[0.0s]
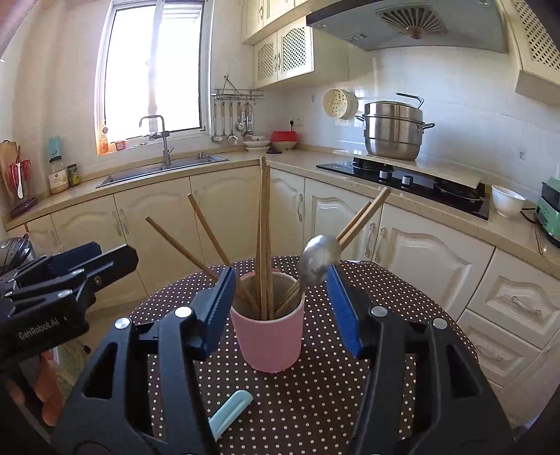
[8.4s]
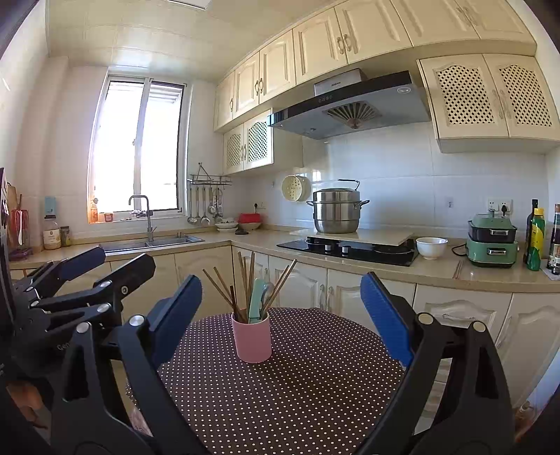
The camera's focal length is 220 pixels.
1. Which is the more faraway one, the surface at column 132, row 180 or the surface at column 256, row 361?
surface at column 132, row 180
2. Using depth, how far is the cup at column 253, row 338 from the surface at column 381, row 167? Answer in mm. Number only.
1227
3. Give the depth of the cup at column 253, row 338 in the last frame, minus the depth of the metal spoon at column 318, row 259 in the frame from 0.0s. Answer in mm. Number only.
208
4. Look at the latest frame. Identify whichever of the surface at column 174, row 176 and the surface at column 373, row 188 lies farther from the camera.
surface at column 174, row 176
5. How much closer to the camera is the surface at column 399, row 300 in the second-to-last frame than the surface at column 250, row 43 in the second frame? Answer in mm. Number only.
1002
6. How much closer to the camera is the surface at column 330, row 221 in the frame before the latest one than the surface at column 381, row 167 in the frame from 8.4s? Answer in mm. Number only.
347
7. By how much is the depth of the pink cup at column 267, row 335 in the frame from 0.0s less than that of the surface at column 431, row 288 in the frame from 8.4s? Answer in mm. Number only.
399
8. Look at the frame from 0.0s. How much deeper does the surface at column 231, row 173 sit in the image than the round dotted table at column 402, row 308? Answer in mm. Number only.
872
